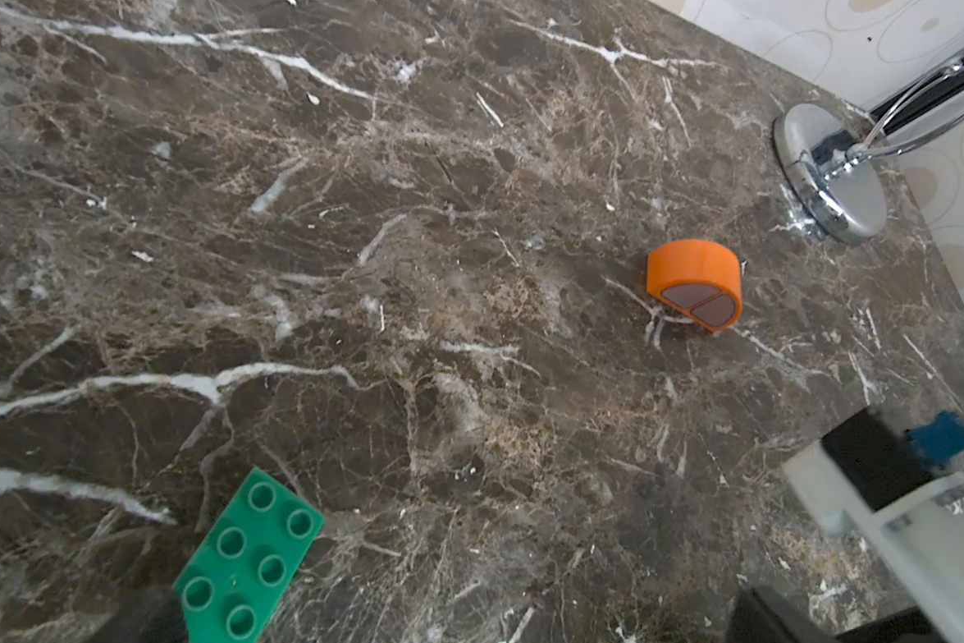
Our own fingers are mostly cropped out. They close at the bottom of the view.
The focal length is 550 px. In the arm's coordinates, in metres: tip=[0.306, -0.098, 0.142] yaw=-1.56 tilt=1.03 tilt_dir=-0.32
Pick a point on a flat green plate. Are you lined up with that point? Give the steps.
Flat green plate: at (246, 586)
Spot straight below the gripper: (281, 617)
Offset right in the image ≈ -0.017 m
Offset up in the image ≈ 0.008 m
Image right, in the arm's axes = (cos(yaw), sin(yaw)) = (cos(-1.56), sin(-1.56)) = (0.011, -1.000)
Image up, in the arm's axes = (-sin(yaw), cos(yaw)) = (1.000, 0.011)
Move = offset right × image right + offset up × image up = -0.017 × (0.011, -1.000) + 0.008 × (1.000, 0.011) = (0.008, 0.017) m
New position = tip + move = (0.306, -0.098) + (0.008, 0.017) = (0.314, -0.081) m
Length of the move = √(0.008² + 0.017²) = 0.019 m
Lined up (within 0.02 m)? 0.019 < 0.02, so yes
